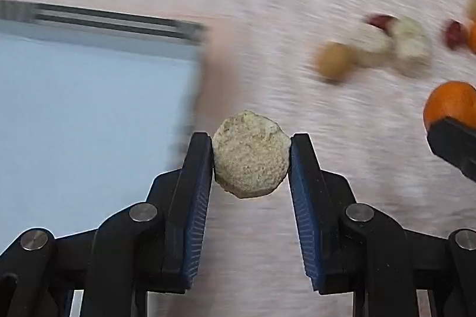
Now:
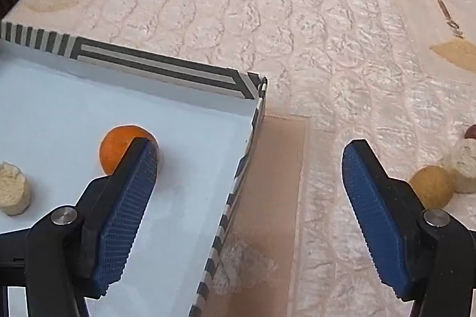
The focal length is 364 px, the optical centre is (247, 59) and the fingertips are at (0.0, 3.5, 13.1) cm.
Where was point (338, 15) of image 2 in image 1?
out of view
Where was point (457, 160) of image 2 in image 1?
[357, 39]
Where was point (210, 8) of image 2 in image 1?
out of view
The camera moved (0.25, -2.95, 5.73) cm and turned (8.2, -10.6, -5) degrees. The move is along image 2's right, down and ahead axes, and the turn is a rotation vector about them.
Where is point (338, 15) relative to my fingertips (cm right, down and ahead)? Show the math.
In image 1: out of view, so can't triangulate
Depth ≈ 30.1 cm
Right of the camera ≈ 7.7 cm
Down from the camera ≈ -3.8 cm
Offset = (right, down, depth) - fingertips = (7.7, -3.8, 30.1) - (0.0, 3.5, 13.1) = (7.7, -7.3, 17.0) cm
Between the fingers? no
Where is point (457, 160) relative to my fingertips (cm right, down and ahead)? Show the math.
In image 1: (357, 39)
Lens distortion: too large to triangulate
Depth ≈ 17.9 cm
Right of the camera ≈ 12.1 cm
Down from the camera ≈ 5.8 cm
Offset = (right, down, depth) - fingertips = (12.1, 5.8, 17.9) - (0.0, 3.5, 13.1) = (12.1, 2.3, 4.8) cm
Between the fingers? no
